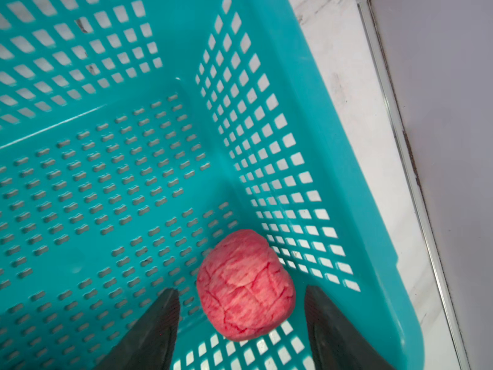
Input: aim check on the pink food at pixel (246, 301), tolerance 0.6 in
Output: No
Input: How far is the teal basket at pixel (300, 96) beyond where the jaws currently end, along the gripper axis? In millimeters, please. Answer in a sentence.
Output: The forward offset of the teal basket at pixel (300, 96) from the gripper's fingertips along the gripper's pointing direction is 40 mm.
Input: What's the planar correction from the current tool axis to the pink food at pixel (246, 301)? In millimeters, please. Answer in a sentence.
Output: The alignment correction needed for the pink food at pixel (246, 301) in the gripper frame is 5 mm to the right and 34 mm down.
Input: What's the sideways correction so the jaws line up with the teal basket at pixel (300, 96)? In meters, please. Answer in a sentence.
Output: The left-right offset of the teal basket at pixel (300, 96) with respect to the end effector is 0.029 m to the right.
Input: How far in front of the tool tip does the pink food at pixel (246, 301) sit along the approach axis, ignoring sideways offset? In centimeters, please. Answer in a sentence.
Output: Counting only the direction the gripper points, the pink food at pixel (246, 301) is ahead of the jaw tips by 2.1 cm.
